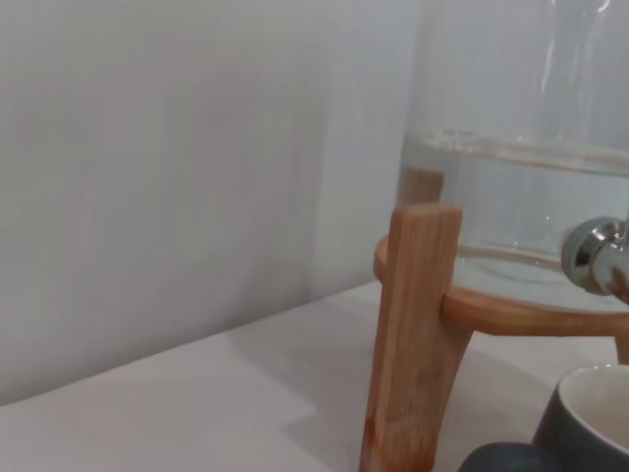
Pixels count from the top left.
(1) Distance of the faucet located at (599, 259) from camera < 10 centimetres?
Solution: No
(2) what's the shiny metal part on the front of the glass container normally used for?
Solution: it's a tap for letting the liquid out of the container.
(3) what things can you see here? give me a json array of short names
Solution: ["glass water dispenser", "wooden stand", "metal spigot", "dark cup with a pale inside", "white surface", "white wall"]
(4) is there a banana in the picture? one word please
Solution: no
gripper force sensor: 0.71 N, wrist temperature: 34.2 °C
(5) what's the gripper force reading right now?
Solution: 0.71 N
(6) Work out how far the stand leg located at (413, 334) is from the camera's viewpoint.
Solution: Looks like 27 centimetres.
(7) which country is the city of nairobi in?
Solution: kenya
